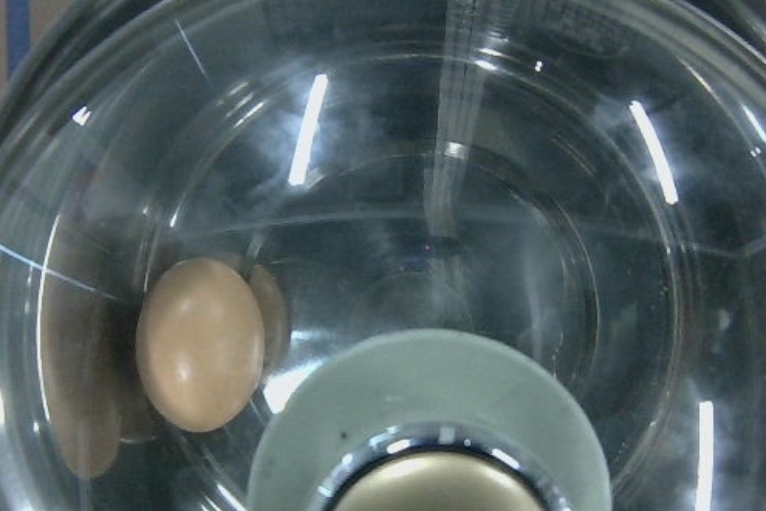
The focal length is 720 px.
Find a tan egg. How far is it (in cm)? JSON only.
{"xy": [198, 333], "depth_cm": 23.0}
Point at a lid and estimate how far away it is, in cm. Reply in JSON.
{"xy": [485, 138], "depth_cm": 25.3}
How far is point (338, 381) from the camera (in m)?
0.15
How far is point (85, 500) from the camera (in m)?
0.20
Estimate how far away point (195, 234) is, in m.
0.25
